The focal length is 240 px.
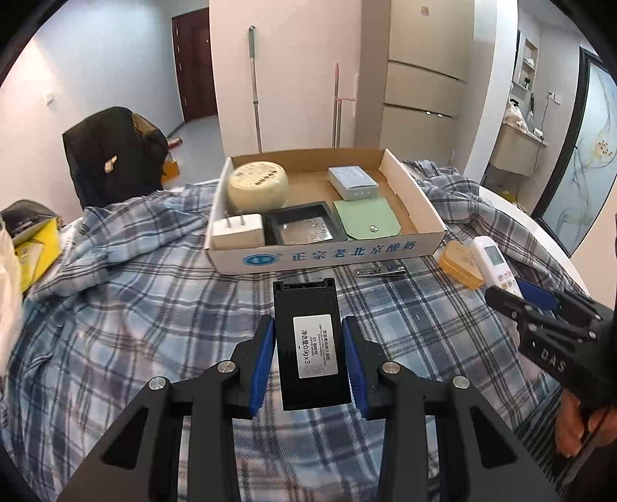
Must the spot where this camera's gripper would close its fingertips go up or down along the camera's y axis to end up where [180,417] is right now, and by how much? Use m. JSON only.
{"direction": "down", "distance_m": 0.021}

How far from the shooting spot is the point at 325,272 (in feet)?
0.76

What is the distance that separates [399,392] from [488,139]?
190.1cm

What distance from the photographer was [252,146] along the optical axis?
4.930 ft

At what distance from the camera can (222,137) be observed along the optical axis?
1.43 meters

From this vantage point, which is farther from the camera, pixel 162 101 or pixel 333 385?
pixel 162 101

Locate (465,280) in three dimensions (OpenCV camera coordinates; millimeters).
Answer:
(172, 22, 217)

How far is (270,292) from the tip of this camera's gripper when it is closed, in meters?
0.09

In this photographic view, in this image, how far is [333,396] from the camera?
99 millimetres

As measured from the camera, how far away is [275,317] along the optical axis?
11.5cm

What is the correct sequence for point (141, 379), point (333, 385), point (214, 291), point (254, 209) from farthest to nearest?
point (254, 209)
point (214, 291)
point (141, 379)
point (333, 385)

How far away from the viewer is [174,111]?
2843 millimetres

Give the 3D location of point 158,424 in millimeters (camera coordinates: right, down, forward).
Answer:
(-44, 47, 46)

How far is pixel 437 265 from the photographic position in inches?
9.44

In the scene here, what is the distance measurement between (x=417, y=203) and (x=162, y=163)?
55.99 inches

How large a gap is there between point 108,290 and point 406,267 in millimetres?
334

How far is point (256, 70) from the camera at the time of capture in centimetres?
110.3

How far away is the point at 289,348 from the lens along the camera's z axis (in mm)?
108

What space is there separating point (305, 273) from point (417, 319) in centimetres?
11.6

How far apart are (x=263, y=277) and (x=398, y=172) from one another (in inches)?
9.14

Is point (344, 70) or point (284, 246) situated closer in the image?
point (284, 246)

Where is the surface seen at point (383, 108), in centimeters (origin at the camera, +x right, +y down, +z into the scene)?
(38.7, -78.7, 99.9)

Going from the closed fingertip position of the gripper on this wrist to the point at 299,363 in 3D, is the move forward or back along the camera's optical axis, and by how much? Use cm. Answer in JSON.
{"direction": "back", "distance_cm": 2.6}

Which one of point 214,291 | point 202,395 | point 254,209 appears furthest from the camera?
point 254,209

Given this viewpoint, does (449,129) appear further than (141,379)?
Yes

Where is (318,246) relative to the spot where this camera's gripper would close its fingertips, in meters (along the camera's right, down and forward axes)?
(0.009, -0.047, 0.075)

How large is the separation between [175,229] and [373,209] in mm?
250
